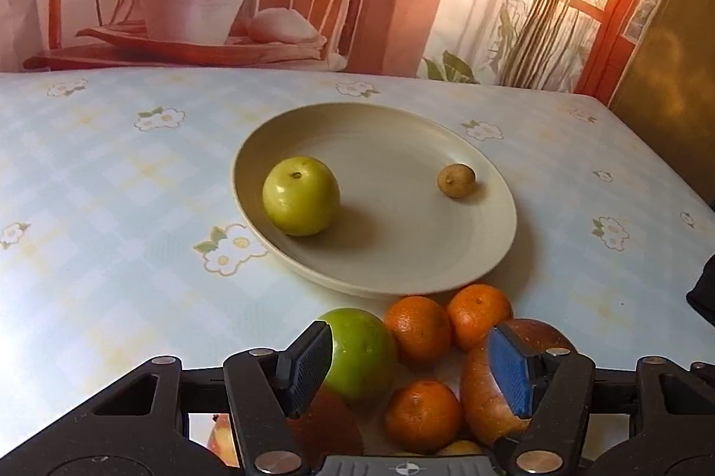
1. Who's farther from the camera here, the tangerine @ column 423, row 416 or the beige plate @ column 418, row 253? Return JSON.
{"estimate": "beige plate"}
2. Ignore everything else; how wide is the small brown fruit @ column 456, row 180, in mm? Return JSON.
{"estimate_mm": 29}
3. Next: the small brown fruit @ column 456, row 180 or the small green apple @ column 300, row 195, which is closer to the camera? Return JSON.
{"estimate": "small green apple"}
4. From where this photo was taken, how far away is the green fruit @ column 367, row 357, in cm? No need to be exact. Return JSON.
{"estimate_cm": 18}
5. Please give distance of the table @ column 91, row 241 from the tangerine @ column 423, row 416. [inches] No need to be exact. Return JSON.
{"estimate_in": 9}
